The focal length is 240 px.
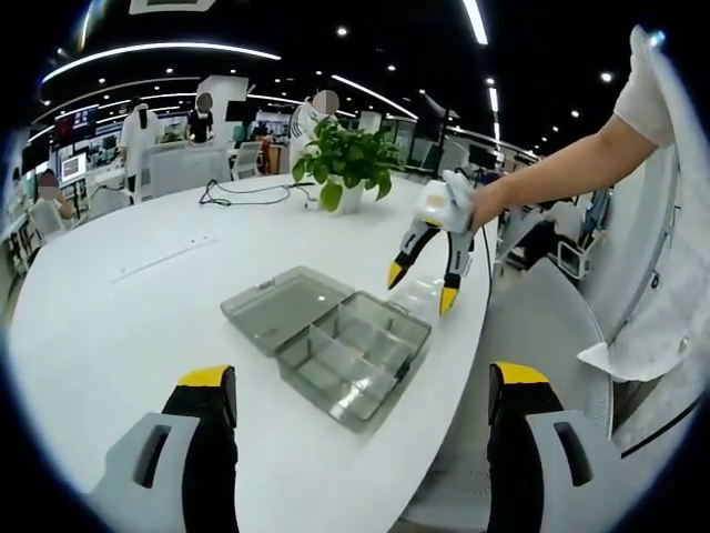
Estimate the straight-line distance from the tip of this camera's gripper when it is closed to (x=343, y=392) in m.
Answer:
0.145

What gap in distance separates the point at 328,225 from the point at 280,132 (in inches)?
205.62

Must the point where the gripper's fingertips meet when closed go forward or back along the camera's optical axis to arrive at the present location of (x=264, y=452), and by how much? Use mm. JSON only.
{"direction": "forward", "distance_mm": 37}

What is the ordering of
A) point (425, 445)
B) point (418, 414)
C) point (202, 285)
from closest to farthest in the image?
point (425, 445) → point (418, 414) → point (202, 285)

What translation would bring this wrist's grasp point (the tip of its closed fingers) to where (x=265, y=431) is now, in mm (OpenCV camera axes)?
(-96, 104, 58)

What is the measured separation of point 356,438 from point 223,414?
17.6 centimetres

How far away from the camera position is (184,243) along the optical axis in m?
0.435

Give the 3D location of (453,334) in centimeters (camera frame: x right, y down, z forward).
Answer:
(14.9, 11.1, 34.4)

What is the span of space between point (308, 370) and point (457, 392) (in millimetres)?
187

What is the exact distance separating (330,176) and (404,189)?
0.867m

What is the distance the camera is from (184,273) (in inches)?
13.72

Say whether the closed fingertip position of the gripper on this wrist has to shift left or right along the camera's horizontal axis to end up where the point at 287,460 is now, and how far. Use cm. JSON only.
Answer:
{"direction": "left", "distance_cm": 7.0}

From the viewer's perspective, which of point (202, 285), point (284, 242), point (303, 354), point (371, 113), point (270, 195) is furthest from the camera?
point (371, 113)

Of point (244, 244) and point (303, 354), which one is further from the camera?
point (244, 244)

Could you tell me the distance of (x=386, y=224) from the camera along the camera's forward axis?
0.741 meters

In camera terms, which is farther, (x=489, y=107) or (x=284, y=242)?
(x=489, y=107)

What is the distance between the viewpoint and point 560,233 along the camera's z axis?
1820mm

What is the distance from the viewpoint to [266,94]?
13.649ft

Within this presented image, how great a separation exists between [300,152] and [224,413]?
5.376 ft

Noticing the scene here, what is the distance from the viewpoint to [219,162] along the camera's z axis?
981 millimetres

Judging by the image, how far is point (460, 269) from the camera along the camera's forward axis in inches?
12.40

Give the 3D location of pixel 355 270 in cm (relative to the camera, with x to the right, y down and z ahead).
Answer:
(-0.9, 0.9, 46.8)

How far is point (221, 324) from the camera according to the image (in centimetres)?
27.8

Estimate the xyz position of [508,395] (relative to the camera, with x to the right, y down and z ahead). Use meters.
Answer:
(0.058, 0.051, 0.068)

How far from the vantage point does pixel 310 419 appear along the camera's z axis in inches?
7.76

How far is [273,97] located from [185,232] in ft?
18.444

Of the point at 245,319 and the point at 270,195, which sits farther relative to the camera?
the point at 270,195
